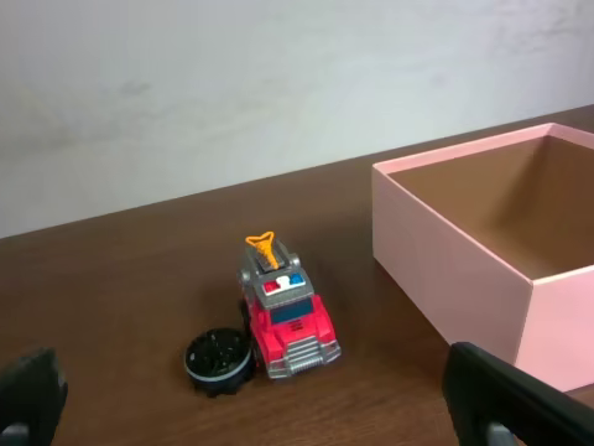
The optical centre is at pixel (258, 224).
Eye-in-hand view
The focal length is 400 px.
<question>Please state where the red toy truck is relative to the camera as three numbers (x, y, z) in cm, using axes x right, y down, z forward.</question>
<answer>(2.0, 6.4, 28.6)</answer>
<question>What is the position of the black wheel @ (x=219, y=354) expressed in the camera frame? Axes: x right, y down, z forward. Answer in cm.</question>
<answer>(-2.9, 9.9, 30.6)</answer>
